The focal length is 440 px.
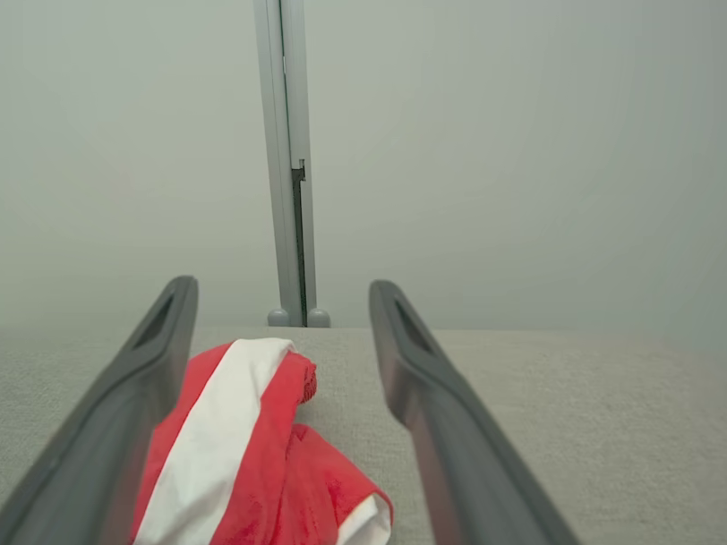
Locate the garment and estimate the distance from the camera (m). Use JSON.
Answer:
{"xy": [264, 486], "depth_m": 0.180}

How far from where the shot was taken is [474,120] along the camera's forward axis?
0.636m

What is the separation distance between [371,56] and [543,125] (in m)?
0.254

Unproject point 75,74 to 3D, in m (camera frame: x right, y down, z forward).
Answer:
(-0.444, -0.310, 0.604)

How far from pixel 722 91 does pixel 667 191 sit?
137mm

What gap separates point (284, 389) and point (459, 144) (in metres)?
0.508

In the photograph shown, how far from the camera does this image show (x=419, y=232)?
697mm

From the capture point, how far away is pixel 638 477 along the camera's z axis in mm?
292

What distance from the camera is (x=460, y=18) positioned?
58.8 centimetres

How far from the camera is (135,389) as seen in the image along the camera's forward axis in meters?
0.069

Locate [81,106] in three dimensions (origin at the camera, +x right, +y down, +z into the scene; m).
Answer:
(-0.445, -0.266, 0.621)

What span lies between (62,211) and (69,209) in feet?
0.050

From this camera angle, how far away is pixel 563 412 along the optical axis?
346 millimetres

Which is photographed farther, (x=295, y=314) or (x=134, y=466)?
(x=295, y=314)

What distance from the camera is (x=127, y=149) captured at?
0.646 meters

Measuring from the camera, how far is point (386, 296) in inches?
3.96

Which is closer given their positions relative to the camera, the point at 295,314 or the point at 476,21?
the point at 476,21

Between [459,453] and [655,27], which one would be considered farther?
[655,27]
